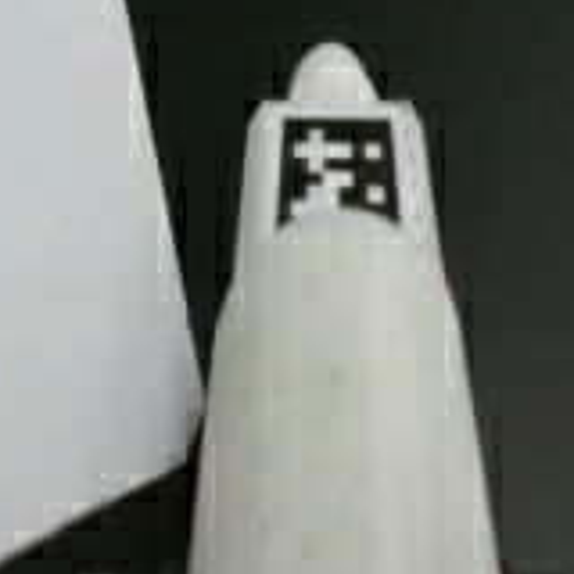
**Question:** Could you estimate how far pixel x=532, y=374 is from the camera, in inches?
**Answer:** Around 4.7 inches.

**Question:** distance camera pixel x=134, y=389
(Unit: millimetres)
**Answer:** It's 119 millimetres away.

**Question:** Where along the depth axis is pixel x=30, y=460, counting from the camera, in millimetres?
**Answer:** Around 113 millimetres.

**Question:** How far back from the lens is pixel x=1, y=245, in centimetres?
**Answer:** About 13.5 centimetres.

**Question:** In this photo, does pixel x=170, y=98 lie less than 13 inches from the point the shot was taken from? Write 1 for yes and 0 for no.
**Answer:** 1

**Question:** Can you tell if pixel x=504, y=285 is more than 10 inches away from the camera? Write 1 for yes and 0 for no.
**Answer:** 0

